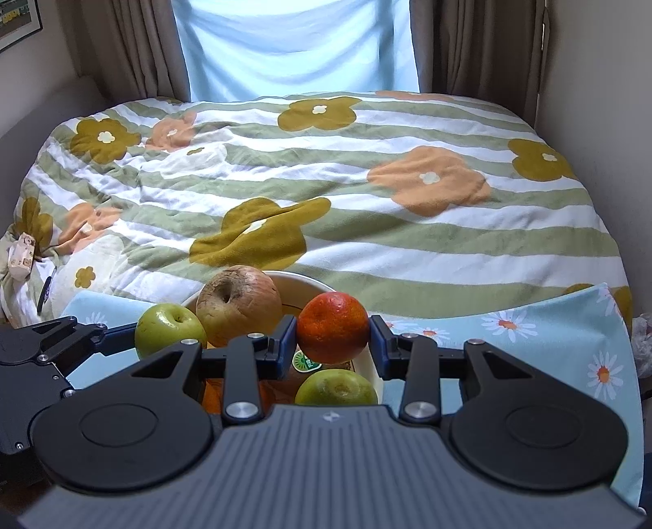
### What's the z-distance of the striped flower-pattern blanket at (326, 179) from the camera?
~0.708 m.

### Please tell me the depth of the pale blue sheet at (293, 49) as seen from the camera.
~1.161 m.

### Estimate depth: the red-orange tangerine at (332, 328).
~0.124 m.

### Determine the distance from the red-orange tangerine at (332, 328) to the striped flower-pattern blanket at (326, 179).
~0.617 m.

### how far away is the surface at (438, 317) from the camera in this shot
~0.450 m.

